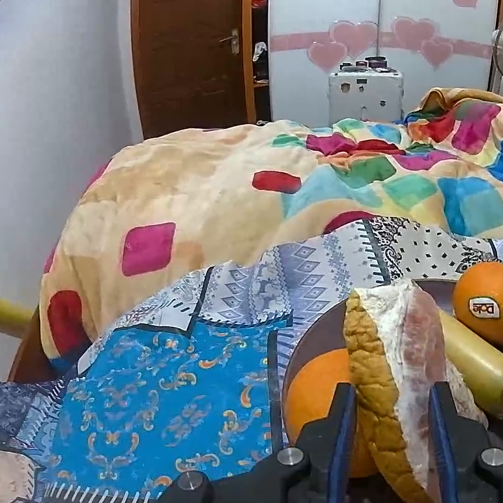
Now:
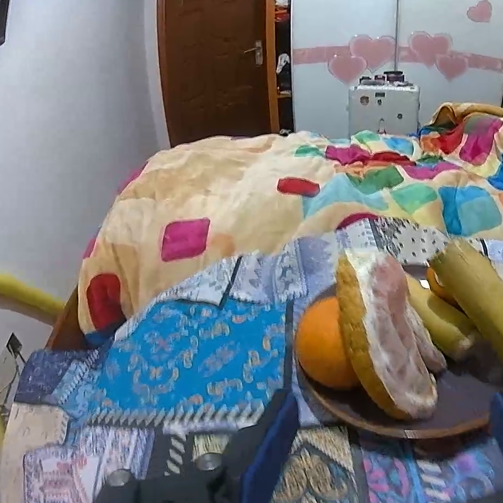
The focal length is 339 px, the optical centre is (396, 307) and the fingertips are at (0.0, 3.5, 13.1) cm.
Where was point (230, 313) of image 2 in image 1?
[197, 354]
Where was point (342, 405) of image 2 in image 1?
out of view
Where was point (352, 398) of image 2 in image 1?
[370, 486]
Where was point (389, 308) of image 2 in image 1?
[427, 378]
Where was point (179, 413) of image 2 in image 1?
[146, 498]
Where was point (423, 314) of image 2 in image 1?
[462, 366]
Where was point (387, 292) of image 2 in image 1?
[424, 353]
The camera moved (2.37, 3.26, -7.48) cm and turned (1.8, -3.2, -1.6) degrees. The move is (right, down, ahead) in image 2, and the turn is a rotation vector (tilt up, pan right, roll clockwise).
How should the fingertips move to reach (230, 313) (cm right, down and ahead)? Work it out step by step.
Match in image 1: (197, 354)
Lens distortion: too large to triangulate
Depth ~ 30.1 cm
Right of the camera ~ -16.1 cm
Down from the camera ~ 0.5 cm
Offset = (right, down, depth) - fingertips = (-16.1, 0.5, 30.1) - (0.0, 3.5, 13.1) = (-16.1, -3.0, 17.0) cm
Would the fingertips close on that exact spot? no
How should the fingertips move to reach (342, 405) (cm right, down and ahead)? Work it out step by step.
Match in image 1: out of view, so can't triangulate
Depth ~ 21.9 cm
Right of the camera ~ -3.6 cm
Down from the camera ~ 6.6 cm
Offset = (right, down, depth) - fingertips = (-3.6, 6.6, 21.9) - (0.0, 3.5, 13.1) = (-3.6, 3.1, 8.8) cm
Would the fingertips close on that exact spot? no
